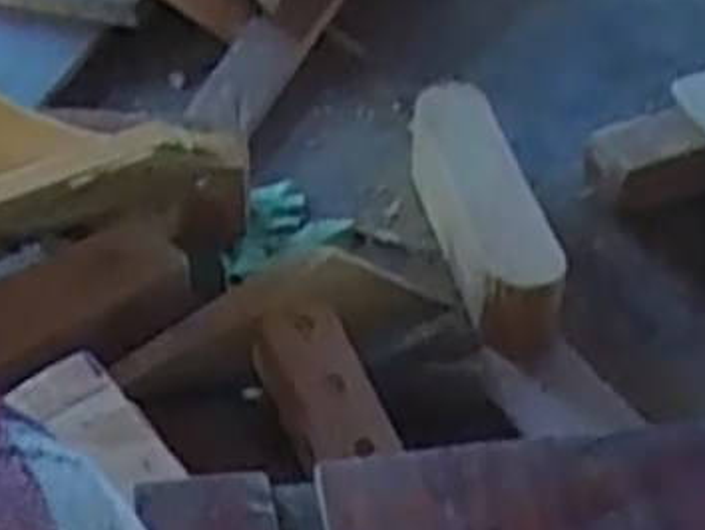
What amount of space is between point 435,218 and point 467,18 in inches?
12.23

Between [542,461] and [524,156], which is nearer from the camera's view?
[542,461]

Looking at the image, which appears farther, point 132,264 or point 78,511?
point 132,264

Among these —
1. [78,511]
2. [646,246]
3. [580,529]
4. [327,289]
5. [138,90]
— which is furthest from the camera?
[138,90]

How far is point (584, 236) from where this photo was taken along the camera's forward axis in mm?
920

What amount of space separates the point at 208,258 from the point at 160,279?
7.5 centimetres

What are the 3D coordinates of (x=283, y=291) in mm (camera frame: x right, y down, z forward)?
(-37, 14, 737)

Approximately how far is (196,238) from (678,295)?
1.004 ft

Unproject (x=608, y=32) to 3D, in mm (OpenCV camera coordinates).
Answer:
(198, -180, 1083)

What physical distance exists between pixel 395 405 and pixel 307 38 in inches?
14.67

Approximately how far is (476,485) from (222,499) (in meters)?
0.099

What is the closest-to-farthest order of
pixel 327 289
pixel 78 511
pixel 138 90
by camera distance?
pixel 78 511
pixel 327 289
pixel 138 90

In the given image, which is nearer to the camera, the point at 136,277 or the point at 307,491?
the point at 307,491

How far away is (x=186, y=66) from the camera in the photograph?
104.5 cm

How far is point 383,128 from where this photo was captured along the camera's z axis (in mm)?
1022

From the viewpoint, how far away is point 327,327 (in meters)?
0.764

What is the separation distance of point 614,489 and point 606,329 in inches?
13.34

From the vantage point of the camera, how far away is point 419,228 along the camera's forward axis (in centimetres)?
92.8

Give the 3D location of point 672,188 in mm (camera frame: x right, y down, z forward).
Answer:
(209, -50, 909)

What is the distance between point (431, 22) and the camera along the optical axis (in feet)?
3.729

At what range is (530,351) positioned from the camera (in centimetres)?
82.0

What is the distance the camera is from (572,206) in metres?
0.936

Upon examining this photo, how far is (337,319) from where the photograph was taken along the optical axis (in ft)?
2.501
